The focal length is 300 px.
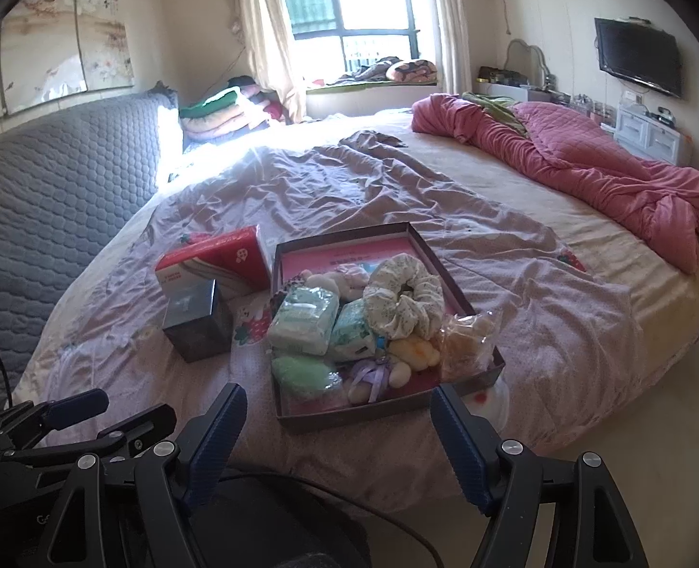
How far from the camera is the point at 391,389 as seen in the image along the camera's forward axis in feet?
0.833

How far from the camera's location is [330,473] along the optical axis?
243 millimetres

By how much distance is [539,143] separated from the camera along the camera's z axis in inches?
29.04

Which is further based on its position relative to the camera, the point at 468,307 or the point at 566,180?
the point at 566,180

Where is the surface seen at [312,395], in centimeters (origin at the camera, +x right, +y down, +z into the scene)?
(-3.3, 10.1, 25.5)

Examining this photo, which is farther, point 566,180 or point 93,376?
point 566,180

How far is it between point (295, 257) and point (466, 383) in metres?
0.321

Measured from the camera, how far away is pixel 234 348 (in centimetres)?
36.4

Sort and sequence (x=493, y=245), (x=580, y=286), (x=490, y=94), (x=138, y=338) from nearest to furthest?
1. (x=580, y=286)
2. (x=138, y=338)
3. (x=493, y=245)
4. (x=490, y=94)

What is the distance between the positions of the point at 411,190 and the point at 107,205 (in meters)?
1.027

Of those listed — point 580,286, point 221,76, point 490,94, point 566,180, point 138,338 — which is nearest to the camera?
point 580,286

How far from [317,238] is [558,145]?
0.789 m

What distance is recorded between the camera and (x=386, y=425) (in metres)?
0.262

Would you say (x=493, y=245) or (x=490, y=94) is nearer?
(x=493, y=245)

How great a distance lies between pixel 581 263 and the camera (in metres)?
0.380

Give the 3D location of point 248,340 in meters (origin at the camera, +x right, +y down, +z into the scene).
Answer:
(-0.134, 0.074, 0.374)

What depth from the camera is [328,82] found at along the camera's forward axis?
284.5 centimetres

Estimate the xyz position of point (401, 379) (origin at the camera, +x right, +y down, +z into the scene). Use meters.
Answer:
(0.047, 0.085, 0.253)

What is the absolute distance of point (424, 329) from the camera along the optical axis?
278 millimetres

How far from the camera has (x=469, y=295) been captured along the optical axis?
0.372 meters

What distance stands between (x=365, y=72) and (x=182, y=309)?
10.988 feet

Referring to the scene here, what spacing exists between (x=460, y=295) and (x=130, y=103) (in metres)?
1.730

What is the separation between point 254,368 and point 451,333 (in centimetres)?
22.6
